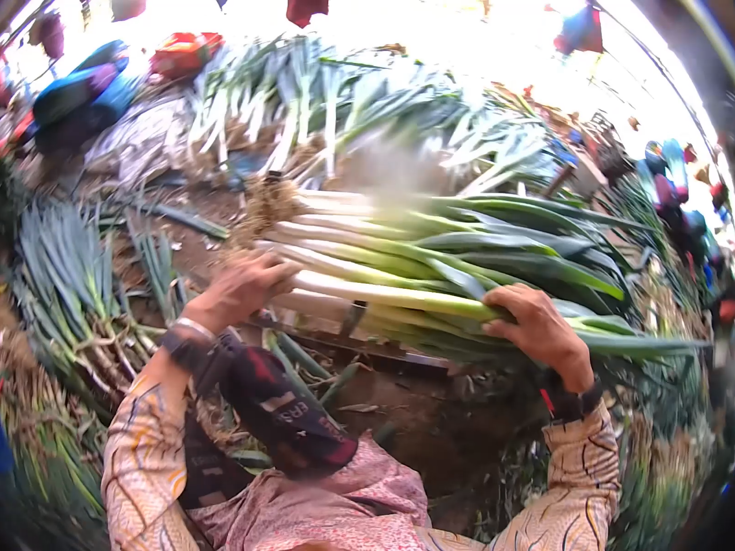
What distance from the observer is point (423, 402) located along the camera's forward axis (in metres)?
0.790

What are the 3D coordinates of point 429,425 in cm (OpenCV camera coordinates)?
(19.4, 46.0, 76.6)

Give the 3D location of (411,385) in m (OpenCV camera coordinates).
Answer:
(0.142, 0.350, 0.844)

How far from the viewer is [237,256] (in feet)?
1.154

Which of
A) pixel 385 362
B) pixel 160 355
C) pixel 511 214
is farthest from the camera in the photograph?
pixel 385 362

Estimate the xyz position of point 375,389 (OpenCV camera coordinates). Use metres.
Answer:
(0.027, 0.333, 0.780)

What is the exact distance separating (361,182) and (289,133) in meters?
0.373

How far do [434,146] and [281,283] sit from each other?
3.211 feet

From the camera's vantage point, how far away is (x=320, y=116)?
1036 mm

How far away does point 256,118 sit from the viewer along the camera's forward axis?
1007 mm

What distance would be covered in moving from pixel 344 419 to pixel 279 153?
93.8 cm

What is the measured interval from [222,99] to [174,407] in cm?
137.5

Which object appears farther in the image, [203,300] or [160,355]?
[203,300]

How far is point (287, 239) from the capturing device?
0.555m

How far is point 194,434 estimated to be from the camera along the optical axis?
380 millimetres

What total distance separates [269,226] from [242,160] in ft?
1.986

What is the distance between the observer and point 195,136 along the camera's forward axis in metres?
0.946

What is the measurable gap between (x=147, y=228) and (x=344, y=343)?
0.815 metres

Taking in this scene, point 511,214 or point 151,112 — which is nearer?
point 511,214

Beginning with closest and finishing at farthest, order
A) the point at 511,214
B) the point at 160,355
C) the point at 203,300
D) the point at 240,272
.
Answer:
the point at 160,355 < the point at 203,300 < the point at 240,272 < the point at 511,214

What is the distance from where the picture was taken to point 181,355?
252 mm

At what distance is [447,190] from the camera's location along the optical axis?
102.5 centimetres

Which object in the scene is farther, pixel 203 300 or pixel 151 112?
pixel 151 112
